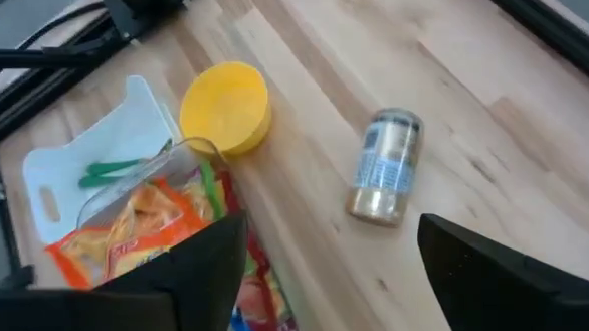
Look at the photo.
depth at the point at (520, 239) = 307 mm
the point at (416, 170) observed depth = 355 mm
line length the point at (502, 126) to the point at (334, 29) = 241 mm
the point at (252, 316) depth from viewpoint = 265 mm
the point at (435, 226)-the point at (334, 29) closer to camera = the point at (435, 226)
the point at (209, 280) z-depth = 74 mm
